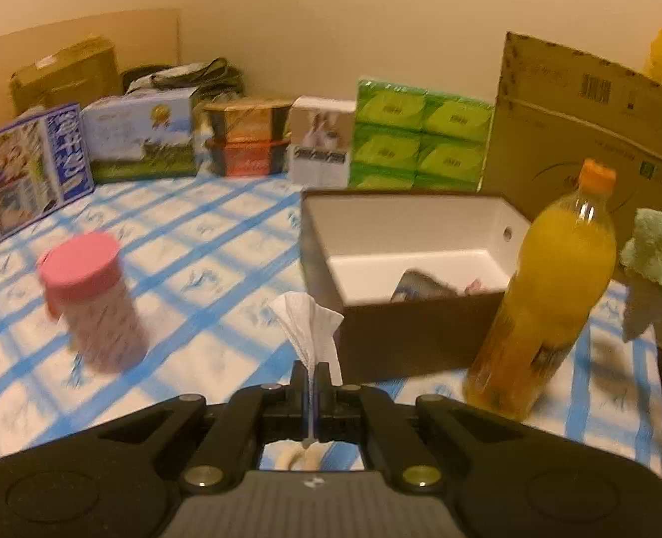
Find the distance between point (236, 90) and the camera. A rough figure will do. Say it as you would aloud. one hundred forty-four centimetres
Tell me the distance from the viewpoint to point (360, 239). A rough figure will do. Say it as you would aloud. fifty-seven centimetres
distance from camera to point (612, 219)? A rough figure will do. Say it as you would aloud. fifty-five centimetres
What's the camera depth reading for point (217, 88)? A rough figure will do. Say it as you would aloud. one hundred thirty-three centimetres
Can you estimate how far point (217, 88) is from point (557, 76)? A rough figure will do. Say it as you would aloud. one hundred twenty-five centimetres
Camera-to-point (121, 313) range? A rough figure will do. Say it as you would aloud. thirty-four centimetres
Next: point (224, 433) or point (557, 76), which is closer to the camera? point (224, 433)
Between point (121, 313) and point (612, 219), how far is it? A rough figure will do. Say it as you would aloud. eighty centimetres
